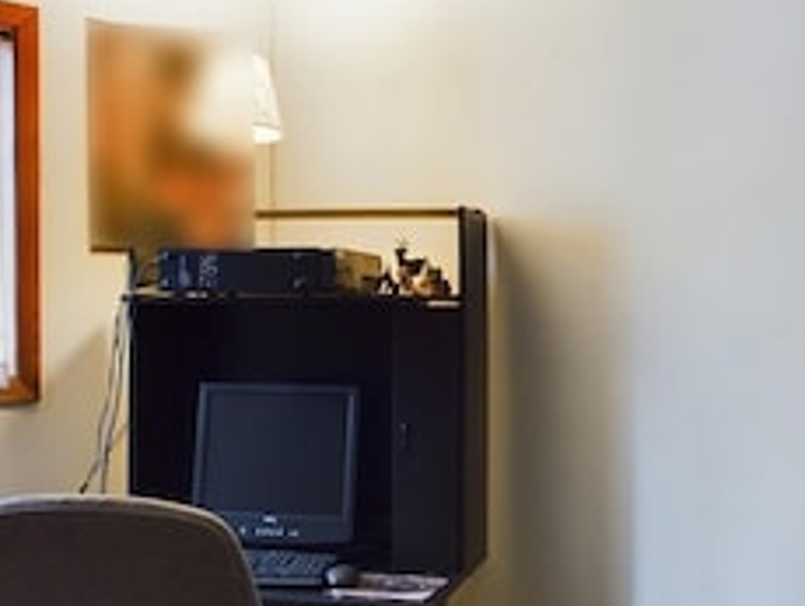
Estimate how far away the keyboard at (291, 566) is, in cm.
256.2
